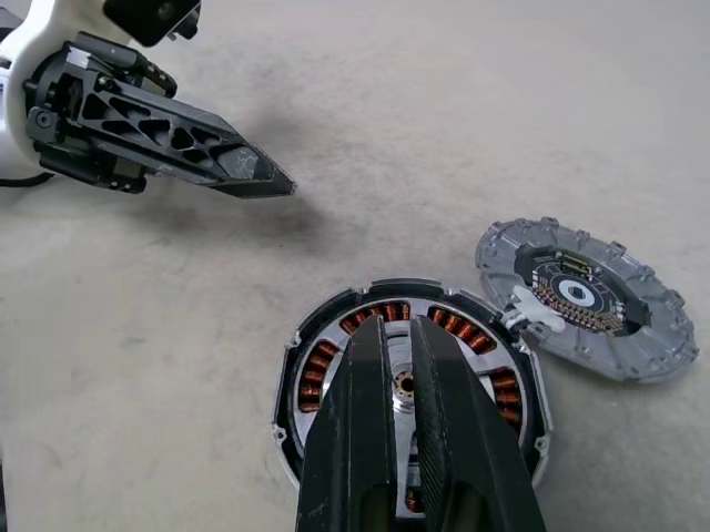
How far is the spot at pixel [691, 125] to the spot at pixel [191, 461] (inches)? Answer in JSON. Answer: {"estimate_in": 13}
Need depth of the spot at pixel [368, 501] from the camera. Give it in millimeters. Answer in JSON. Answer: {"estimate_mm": 58}
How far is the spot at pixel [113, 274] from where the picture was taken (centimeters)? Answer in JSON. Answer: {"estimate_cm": 22}
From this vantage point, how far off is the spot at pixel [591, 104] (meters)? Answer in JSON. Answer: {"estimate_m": 0.29}
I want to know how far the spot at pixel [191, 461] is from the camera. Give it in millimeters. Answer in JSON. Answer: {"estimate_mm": 160}
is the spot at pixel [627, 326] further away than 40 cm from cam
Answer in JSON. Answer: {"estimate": false}
